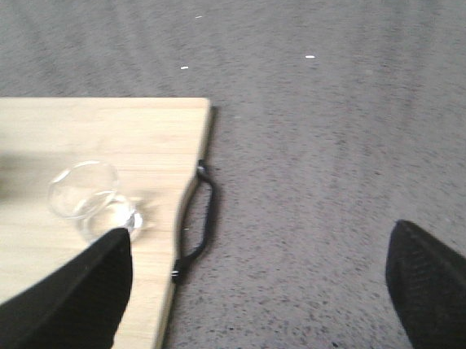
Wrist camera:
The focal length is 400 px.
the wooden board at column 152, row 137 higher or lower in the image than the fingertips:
Higher.
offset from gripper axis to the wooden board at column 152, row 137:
Left by 10.5 cm, down by 5.9 cm.
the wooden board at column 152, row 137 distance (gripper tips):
29.6 cm.
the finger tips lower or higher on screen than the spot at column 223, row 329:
Higher.
